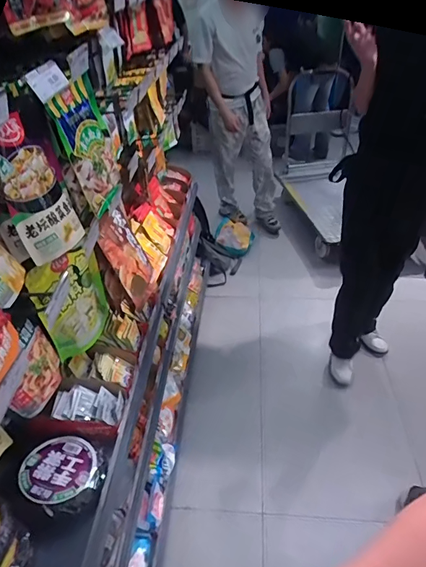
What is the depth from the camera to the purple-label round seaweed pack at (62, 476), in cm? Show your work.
Edge pixels: (17, 475), (106, 475)
True span across the line of sight ~ 20.4 cm
Span in pixels = 106 - 17 = 89 px
Focal length ~ 410 px
Distance from the camera = focal length * true span / span in pixels = 410 * 20.4 / 89 = 94.0 cm
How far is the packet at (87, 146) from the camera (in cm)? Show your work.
Edge pixels: (61, 90), (111, 202)
True span across the line of sight ~ 26.1 cm
Span in pixels = sqrt((111 - 61)**2 + (202 - 90)**2) = 123 px
Distance from the camera = focal length * true span / span in pixels = 410 * 26.1 / 123 = 87.0 cm
